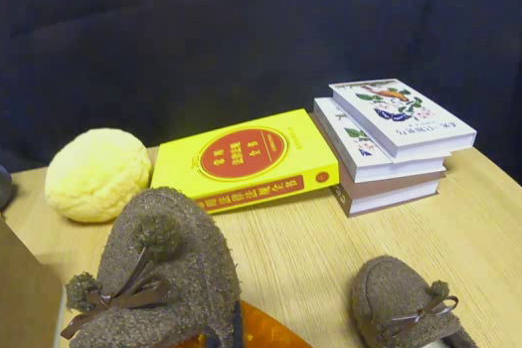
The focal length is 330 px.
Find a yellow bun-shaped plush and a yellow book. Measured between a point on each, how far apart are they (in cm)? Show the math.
Yellow bun-shaped plush: at (99, 169), depth ≈ 42.0 cm
Yellow book: at (262, 159), depth ≈ 45.2 cm
Gap in the image plane ≈ 22.3 cm
Depth gap = 45.2 − 42.0 = 3.2 cm
Total distance = √(gap in the image plane² + depth gap²) = √(22.3² + 3.2²) = 22.5 cm
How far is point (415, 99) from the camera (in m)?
0.498
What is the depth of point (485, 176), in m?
0.432
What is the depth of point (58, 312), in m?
0.321
